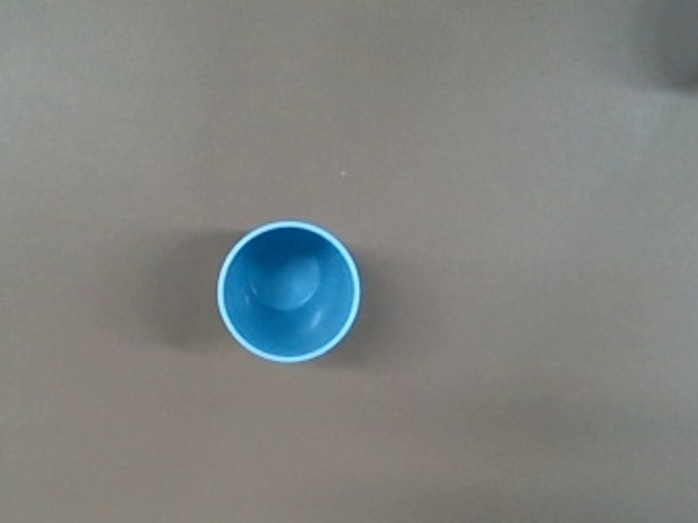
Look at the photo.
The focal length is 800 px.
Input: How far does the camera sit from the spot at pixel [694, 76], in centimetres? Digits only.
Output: 56.2
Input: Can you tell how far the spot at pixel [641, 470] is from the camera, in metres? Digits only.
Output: 0.584
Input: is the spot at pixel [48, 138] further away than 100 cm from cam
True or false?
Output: false
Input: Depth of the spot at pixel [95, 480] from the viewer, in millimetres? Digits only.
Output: 545
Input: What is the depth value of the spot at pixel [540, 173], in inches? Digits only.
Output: 21.9
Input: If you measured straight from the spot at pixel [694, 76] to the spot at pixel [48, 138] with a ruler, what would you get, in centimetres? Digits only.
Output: 43.1
